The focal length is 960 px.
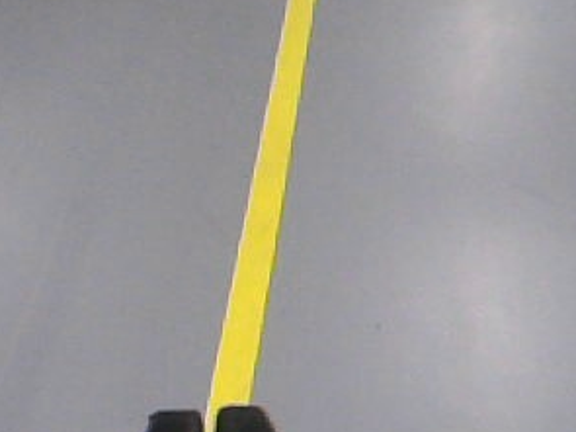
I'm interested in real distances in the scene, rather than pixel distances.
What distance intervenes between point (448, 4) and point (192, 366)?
0.99 metres

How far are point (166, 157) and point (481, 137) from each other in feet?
1.75

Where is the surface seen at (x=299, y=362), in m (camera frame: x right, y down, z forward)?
(0.016, 0.201, 1.324)

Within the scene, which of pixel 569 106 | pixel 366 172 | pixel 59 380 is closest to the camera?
pixel 59 380

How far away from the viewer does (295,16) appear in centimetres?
188.6

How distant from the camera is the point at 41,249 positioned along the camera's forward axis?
1.43m

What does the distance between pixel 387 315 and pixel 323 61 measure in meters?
0.59

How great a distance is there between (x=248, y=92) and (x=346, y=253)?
15.81 inches

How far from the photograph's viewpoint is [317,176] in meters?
1.58

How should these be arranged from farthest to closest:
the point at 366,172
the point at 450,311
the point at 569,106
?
the point at 569,106
the point at 366,172
the point at 450,311

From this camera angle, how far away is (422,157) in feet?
5.34

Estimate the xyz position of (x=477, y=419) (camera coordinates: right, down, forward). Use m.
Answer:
(0.246, 0.266, 1.286)

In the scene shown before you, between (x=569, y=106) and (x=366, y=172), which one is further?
(x=569, y=106)

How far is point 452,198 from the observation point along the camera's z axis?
5.142 feet

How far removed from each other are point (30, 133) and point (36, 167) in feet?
0.27

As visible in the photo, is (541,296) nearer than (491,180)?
Yes

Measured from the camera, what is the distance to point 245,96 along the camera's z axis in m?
1.71

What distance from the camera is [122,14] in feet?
6.11

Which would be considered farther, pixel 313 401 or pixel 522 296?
pixel 522 296

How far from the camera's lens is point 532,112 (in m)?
1.73

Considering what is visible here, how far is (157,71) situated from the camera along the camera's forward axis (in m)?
1.74

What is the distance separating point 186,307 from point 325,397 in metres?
0.24

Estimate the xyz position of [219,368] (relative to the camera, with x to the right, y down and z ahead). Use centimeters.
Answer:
(-9.3, 20.8, 130.9)
